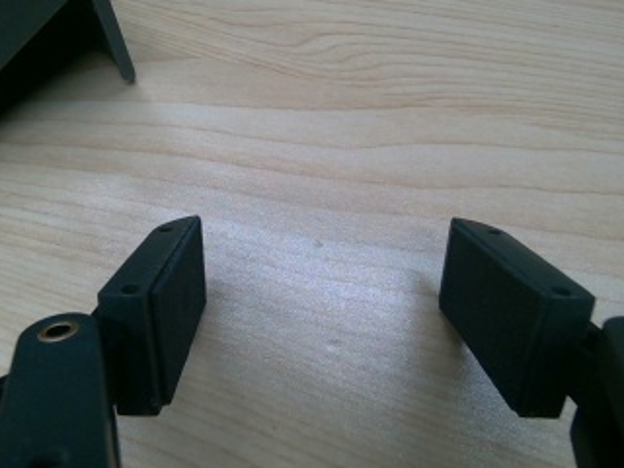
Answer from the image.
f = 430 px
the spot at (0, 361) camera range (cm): 10
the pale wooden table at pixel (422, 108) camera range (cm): 14
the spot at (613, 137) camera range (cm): 14
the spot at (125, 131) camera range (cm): 13
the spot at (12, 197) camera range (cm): 12
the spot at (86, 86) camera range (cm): 14
